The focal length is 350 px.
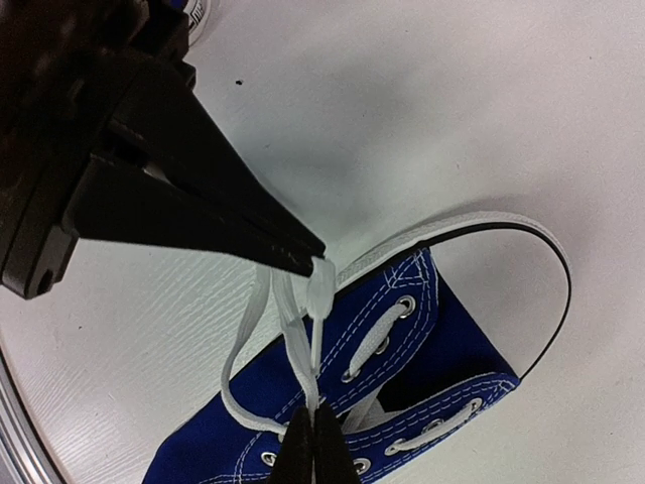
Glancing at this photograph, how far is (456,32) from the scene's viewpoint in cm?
17.5

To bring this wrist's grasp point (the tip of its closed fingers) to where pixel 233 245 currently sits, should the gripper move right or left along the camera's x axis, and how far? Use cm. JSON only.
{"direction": "left", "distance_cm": 2.5}

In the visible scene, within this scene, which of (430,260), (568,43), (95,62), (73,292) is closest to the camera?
(95,62)

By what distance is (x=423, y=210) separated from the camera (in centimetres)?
17.0

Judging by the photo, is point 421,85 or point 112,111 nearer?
point 112,111

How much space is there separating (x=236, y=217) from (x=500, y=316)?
0.103 meters

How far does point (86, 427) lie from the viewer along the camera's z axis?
0.207 meters

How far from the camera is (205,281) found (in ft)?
0.633

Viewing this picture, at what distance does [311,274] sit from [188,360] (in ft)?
0.402

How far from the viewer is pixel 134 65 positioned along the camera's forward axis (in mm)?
71

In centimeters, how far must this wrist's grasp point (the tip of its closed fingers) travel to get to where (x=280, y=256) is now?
5.0

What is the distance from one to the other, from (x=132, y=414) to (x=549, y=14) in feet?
1.298

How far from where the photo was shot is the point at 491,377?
0.113m

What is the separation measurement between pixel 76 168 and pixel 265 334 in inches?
5.34

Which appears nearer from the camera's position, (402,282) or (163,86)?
(163,86)

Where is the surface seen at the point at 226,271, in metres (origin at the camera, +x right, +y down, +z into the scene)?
(-0.050, 0.016, 0.191)

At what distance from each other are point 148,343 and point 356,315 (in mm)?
139

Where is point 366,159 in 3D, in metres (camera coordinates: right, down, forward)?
(0.027, -0.044, 0.179)

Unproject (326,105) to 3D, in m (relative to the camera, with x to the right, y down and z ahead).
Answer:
(0.006, -0.078, 0.187)

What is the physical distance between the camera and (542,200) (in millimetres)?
157

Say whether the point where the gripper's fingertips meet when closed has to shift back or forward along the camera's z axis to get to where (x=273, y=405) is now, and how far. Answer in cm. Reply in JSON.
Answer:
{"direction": "forward", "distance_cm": 4.9}

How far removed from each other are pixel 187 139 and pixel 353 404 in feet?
0.343

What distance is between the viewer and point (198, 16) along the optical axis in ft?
0.666

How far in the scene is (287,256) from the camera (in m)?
0.107

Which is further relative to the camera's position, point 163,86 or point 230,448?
point 230,448

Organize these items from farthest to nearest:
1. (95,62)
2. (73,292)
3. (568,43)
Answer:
(73,292)
(568,43)
(95,62)

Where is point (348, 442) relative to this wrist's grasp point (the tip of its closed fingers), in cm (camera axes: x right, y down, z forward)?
(0.9, 1.7, 1.2)
